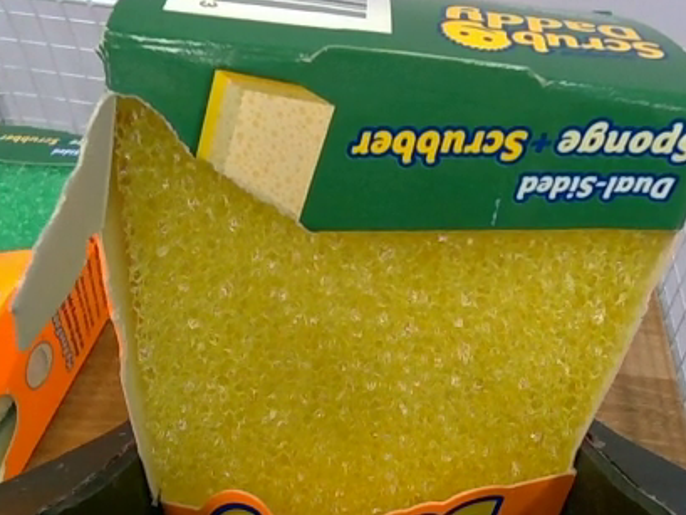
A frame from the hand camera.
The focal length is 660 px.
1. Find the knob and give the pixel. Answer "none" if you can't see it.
none
2. With the yellow pack seen at (381, 334) as zero, what's the depth of point (42, 346)? Answer "none" if you can't see it.
~10.8 cm.
